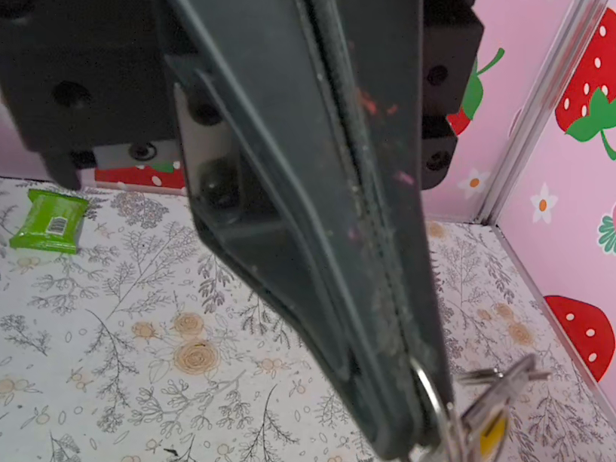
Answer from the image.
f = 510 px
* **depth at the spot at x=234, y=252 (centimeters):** 12.1
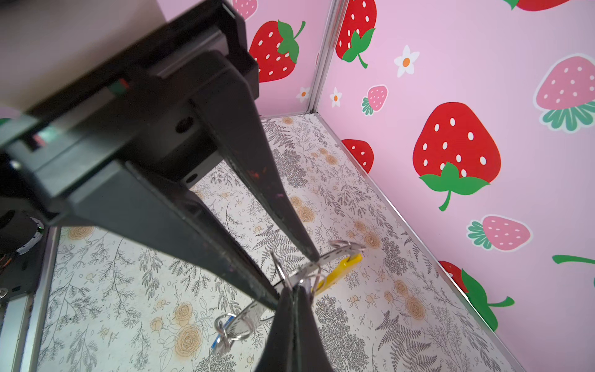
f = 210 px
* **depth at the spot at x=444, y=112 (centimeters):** 45.6
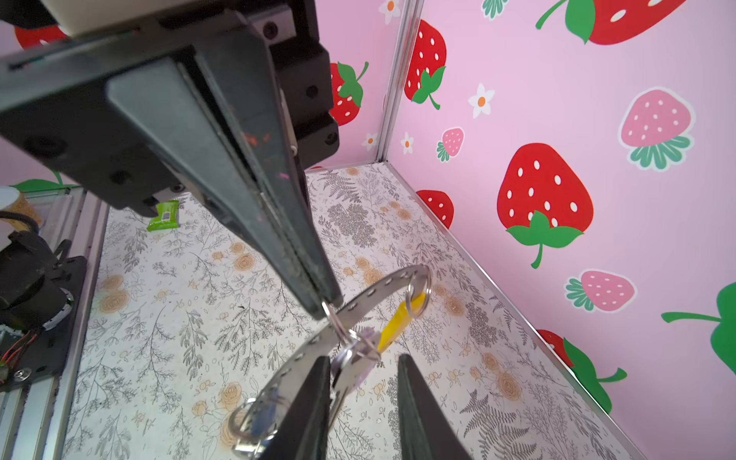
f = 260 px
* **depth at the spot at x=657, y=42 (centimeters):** 33.0
